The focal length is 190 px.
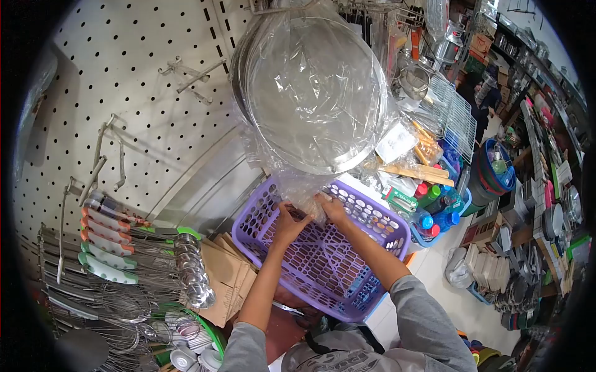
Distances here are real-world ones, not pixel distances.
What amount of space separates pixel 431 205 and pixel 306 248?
56.2 cm

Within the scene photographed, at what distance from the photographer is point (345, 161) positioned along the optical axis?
0.349 metres

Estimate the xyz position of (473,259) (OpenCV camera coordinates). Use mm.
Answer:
(1293, 560, 958)

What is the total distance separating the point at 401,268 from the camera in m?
0.359

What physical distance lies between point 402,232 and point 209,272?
535mm

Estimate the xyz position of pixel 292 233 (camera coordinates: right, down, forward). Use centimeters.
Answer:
(-3.5, 12.1, 48.9)

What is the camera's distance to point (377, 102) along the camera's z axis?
0.344 m

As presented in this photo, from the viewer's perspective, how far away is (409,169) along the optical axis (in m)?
0.624

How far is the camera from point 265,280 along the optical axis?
1.297 feet

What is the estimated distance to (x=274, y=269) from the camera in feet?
1.379

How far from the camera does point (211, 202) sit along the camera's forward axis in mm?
501

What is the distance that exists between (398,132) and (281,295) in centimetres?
73.2

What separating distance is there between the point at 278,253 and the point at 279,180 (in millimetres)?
231

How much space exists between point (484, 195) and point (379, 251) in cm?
108.1

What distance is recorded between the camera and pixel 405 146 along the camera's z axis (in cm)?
62.7

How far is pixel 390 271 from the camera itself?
0.361 metres

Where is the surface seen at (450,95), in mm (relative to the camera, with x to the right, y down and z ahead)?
(822, -523, 756)

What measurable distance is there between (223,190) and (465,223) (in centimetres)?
197.5
